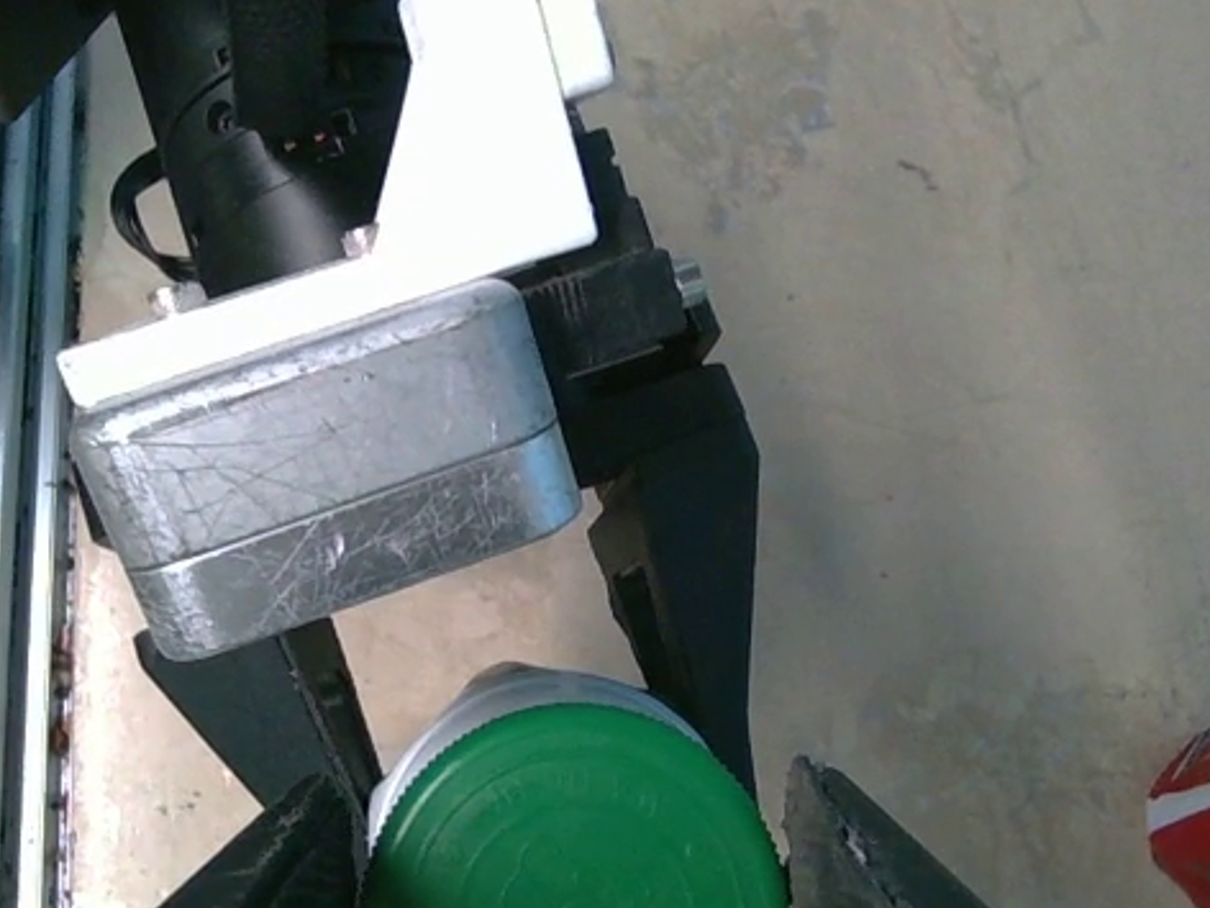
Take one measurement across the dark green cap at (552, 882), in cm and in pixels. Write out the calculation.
True span ≈ 3.8 cm
Edges: (362, 882), (785, 882)
Apparent span = 785 - 362 = 423 px
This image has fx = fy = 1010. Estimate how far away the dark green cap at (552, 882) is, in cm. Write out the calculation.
Depth = focal length × true span / apparent span = 1010 × 3.8 / 423 = 9.1 cm
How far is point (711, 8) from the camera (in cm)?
48.6
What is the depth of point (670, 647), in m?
0.159
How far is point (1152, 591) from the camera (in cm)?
39.8
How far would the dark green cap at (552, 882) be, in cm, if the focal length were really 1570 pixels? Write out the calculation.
Depth = focal length × true span / apparent span = 1570 × 3.8 / 423 = 14.1 cm
